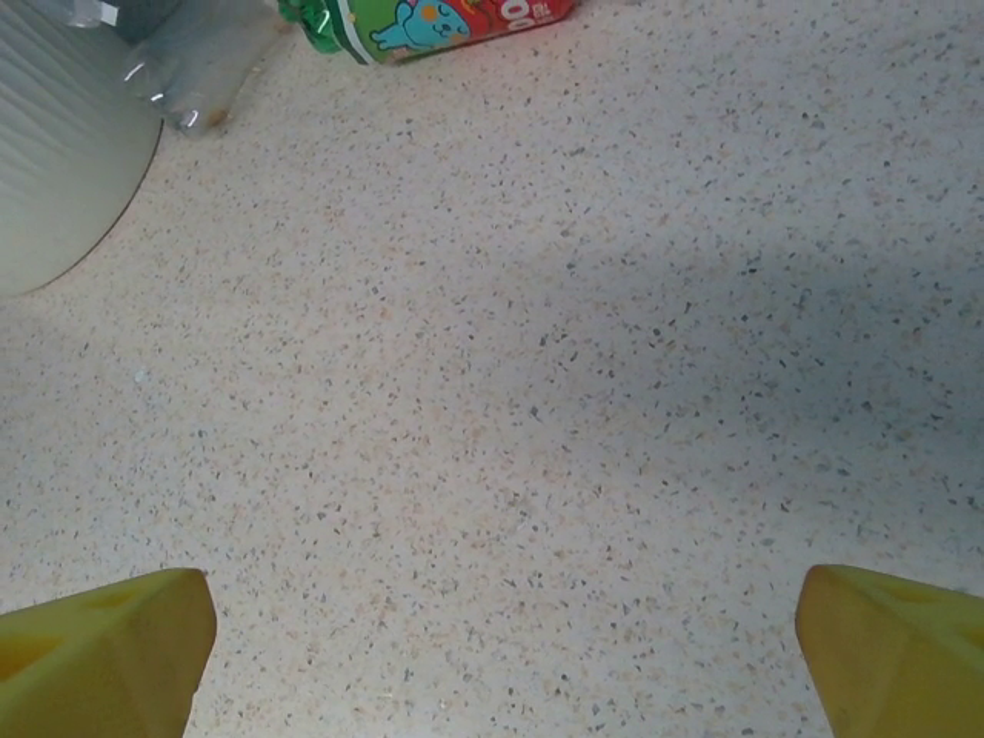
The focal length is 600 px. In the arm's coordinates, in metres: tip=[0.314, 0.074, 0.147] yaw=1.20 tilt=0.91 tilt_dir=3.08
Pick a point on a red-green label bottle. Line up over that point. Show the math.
Red-green label bottle: pixel (374, 29)
Going straight down, the gripper lands at: (645, 613)
Offset right in the picture ≈ -0.099 m
Offset up in the picture ≈ 0.278 m
Picture right, in the arm's axes = (cos(yaw), sin(yaw)) = (cos(1.20), sin(1.20)) = (0.362, 0.932)
Picture up, in the arm's axes = (-sin(yaw), cos(yaw)) = (-0.932, 0.362)
Move = offset right * picture right + offset up * picture up = -0.099 * (0.362, 0.932) + 0.278 * (-0.932, 0.362) = (-0.295, 0.008) m
Goal = tip + move = (0.314, 0.074) + (-0.295, 0.008) = (0.019, 0.082) m
Length of the move = sqrt((-0.295)^2 + 0.008^2) = 0.295 m
Lined up to begin with (within 0.02 m)? 0.295 >= 0.02, so no
